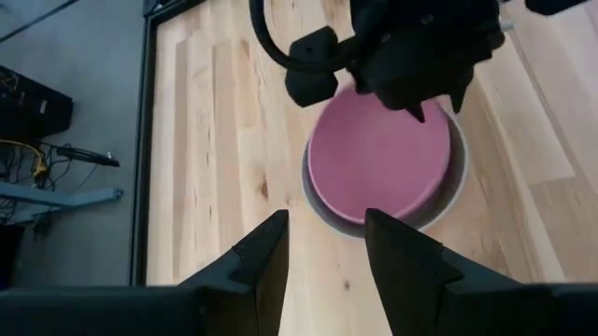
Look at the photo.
Prompt: For this image, determine the depth of point 509,70. Measure in inches.
Response: 14.3 in.

Prompt: Is point 400,233 at a shallower depth than point 267,184?
Response: Yes.

Prompt: What is the depth value of point 78,260? Measure in inches.
Response: 69.0 in.

Prompt: Need to know if point 506,51 is further from the camera than point 9,116.
Response: No.

Prompt: please estimate depth for point 232,232
Measure in inches.
Response: 17.5 in.

